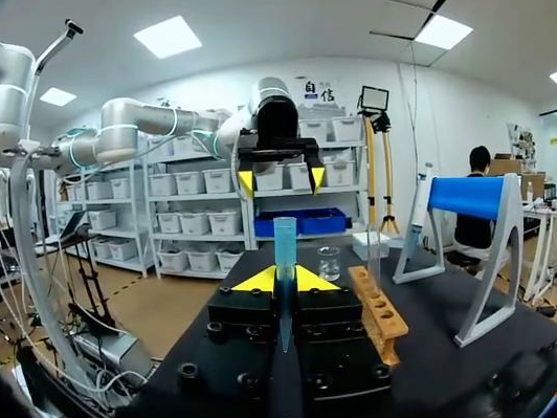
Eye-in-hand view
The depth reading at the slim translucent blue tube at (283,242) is 0.11 m.
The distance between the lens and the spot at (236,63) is 2.38 m.
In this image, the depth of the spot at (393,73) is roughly 2.25 m.
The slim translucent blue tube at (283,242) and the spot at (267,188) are 1.99 m apart.
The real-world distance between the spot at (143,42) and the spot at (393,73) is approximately 3.07 m.
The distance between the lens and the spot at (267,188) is 2.09 m.
